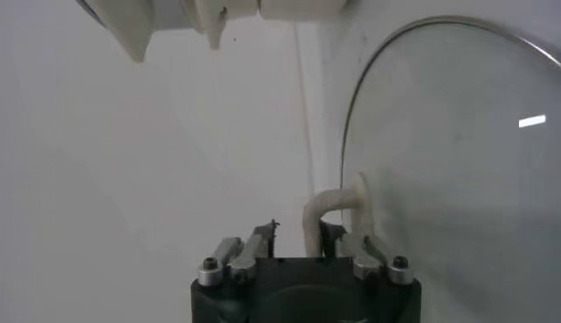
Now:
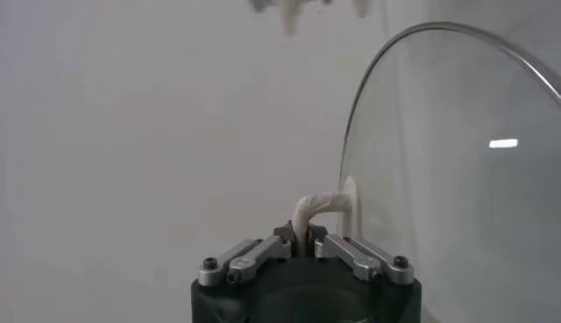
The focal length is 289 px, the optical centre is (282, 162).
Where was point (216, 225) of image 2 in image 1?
[104, 264]
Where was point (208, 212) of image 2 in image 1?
[95, 250]
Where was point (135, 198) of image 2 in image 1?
[2, 237]
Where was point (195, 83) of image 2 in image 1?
[87, 107]
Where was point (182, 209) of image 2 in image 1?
[64, 247]
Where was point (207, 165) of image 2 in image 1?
[96, 197]
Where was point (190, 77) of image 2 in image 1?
[82, 101]
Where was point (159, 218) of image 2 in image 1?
[33, 258]
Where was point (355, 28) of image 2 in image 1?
[259, 60]
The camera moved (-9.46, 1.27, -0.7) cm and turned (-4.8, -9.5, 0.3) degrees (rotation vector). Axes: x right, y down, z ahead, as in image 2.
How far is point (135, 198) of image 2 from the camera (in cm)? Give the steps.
In image 1: (2, 237)
Lens distortion: small
Without the rotation = (2, 237) rotated by (4.8, 9.5, -0.3) degrees = (86, 205)
Parallax in x = 86 − 135 = -49 px
Pixels from centre = 86 − 282 = -196 px
Depth = (focal length × move right − pixels from centre × move ahead) / parallax = (289 × (-9.46) − (-196) × (-0.7)) / (-49) = (-2733.94 − 137.2) / (-49) = -2871.14 / (-49) = 58.6 cm
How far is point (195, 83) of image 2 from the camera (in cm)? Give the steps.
In image 1: (87, 107)
Lens distortion: small
Without the rotation = (87, 107) rotated by (4.8, 9.5, -0.3) degrees = (147, 88)
Parallax in x = 147 − 195 = -48 px
Pixels from centre = 147 − 282 = -135 px
Depth = (focal length × move right − pixels from centre × move ahead) / parallax = (289 × (-9.46) − (-135) × (-0.7)) / (-48) = (-2733.94 − 94.5) / (-48) = -2828.44 / (-48) = 58.9 cm
